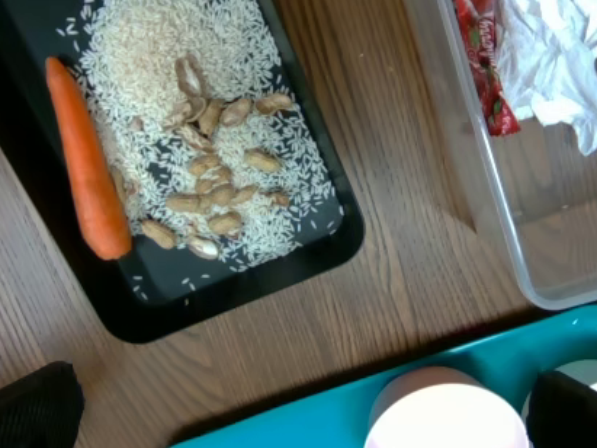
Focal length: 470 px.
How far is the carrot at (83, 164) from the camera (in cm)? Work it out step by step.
True size ≈ 13.4 cm
Endpoints: (48, 59), (114, 258)
Apparent size = sqrt((114 - 48)^2 + (258 - 59)^2) = 210 px
Depth = focal length * true size / apparent size = 470 * 13.4 / 210 = 30.0 cm
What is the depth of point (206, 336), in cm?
36.1
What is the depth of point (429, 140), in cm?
33.1
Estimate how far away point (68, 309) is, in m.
0.352
